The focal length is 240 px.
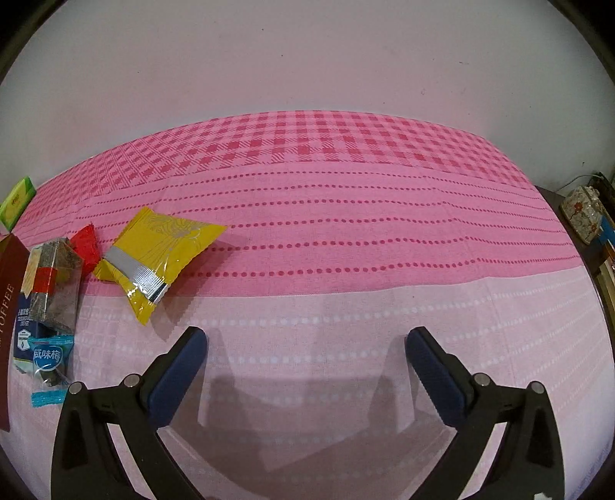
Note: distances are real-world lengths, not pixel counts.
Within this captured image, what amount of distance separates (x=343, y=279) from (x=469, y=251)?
0.335 feet

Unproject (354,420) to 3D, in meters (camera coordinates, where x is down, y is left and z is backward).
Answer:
(0.073, -0.022, -0.089)

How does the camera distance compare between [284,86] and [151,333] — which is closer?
[151,333]

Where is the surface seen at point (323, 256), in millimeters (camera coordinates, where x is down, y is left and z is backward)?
(-3, -11, -143)

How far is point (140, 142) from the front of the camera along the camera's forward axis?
276 millimetres

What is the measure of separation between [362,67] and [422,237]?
273 mm

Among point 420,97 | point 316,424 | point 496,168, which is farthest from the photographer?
point 420,97

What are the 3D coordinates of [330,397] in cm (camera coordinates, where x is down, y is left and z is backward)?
(6.3, -1.1, -9.6)

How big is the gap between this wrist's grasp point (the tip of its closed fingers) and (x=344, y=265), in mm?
41

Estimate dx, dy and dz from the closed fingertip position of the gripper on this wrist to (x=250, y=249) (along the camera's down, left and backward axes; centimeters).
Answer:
(-4.4, 3.6, -1.7)

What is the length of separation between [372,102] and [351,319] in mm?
330

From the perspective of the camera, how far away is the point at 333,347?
11.1cm

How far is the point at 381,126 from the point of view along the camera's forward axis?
269 millimetres

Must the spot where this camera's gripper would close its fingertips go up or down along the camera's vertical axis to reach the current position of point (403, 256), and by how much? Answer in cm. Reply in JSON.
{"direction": "up", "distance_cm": 3.9}

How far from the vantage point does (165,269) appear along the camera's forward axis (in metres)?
0.109

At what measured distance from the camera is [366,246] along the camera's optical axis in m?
0.147

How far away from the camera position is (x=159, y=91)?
0.239 meters

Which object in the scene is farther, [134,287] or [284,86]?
[284,86]

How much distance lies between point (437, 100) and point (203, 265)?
1.330 feet

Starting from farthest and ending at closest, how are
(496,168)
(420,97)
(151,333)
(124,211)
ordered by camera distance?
(420,97)
(496,168)
(124,211)
(151,333)

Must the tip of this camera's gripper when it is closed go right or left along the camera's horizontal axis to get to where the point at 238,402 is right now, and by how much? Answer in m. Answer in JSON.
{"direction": "left", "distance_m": 0.033}

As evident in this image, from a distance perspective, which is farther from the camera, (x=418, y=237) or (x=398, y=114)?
(x=398, y=114)

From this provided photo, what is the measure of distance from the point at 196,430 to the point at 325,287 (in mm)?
104

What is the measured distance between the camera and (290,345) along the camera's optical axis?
11.1 centimetres

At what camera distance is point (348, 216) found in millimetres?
163

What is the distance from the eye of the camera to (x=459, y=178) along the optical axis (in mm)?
204

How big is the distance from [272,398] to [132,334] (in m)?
0.092
